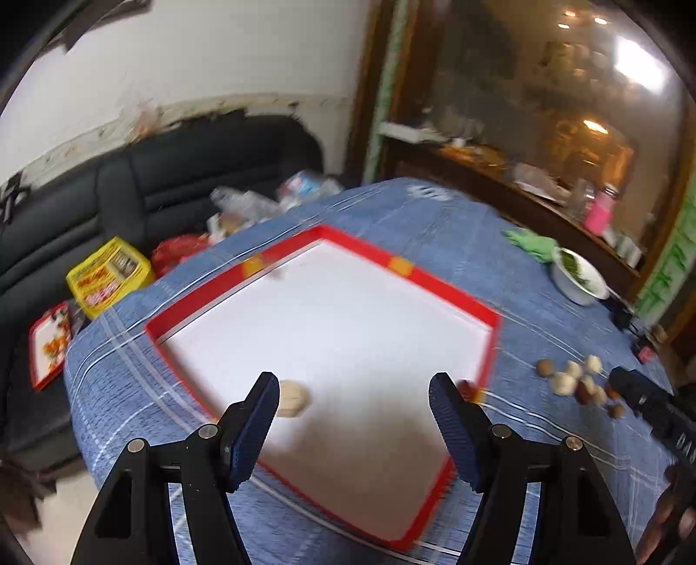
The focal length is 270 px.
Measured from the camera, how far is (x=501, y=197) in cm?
76.0

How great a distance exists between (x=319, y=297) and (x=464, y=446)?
23.0 cm

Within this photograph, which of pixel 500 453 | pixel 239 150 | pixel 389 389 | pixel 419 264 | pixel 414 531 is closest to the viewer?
pixel 500 453

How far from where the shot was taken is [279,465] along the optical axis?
0.156m

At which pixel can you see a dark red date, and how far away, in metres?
(466, 387), 0.210 metres

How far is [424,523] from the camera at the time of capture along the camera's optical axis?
0.124 m

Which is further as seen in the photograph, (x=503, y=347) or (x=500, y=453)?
(x=503, y=347)

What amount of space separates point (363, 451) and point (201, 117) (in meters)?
1.317

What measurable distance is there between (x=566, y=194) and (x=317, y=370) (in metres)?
1.085

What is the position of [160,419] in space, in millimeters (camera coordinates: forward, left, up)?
(153, 143, -83)

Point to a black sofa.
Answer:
(130, 191)

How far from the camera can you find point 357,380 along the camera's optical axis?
0.712ft

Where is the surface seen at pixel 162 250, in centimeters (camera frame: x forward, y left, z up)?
(61.7, 53.4, 16.8)

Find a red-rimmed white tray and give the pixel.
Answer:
[488,347]

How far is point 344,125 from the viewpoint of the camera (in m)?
1.362

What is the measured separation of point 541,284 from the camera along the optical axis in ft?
1.327

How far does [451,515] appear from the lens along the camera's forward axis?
14.2cm

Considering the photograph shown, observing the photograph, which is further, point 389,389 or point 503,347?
point 503,347

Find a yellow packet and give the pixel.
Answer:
(108,278)

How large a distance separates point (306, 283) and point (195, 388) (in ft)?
0.541

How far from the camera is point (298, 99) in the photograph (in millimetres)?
1093
